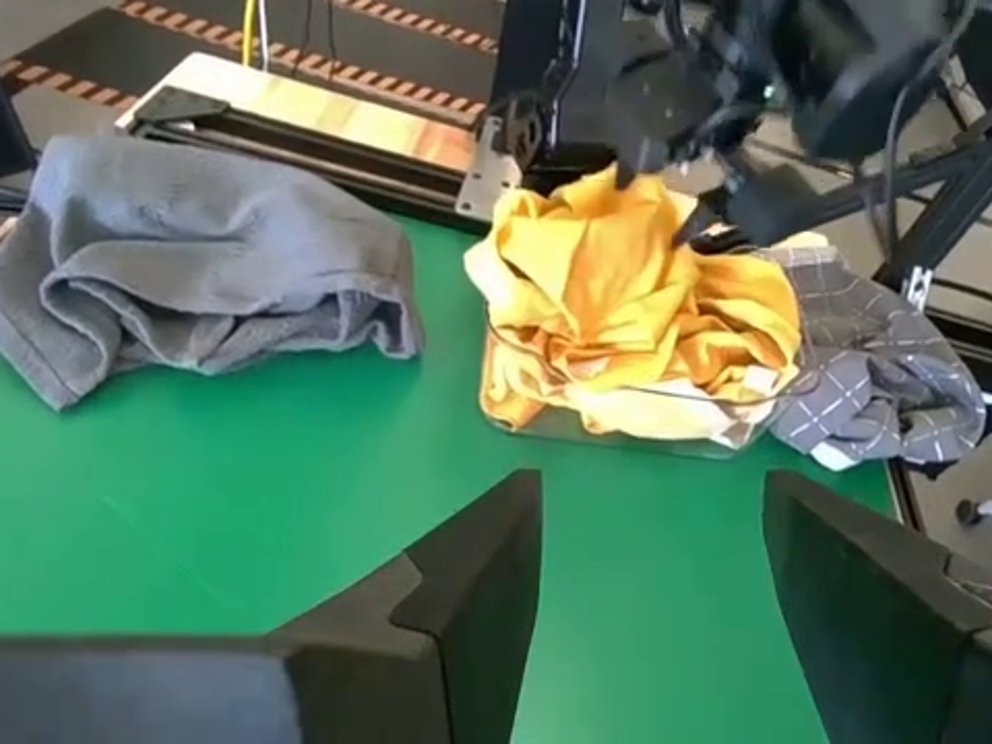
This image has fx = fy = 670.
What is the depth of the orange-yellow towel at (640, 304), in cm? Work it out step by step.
Physical size ≈ 22.5 cm
Edges: (484, 294), (799, 315)
Size in the image = sqrt((799 - 484)^2 + (315 - 294)^2) = 316 px
Depth = focal length * physical size / size in the image = 670 * 22.5 / 316 = 47.7 cm
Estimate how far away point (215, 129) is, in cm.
63.8
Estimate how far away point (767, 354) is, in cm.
47.6
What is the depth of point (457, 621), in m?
0.063
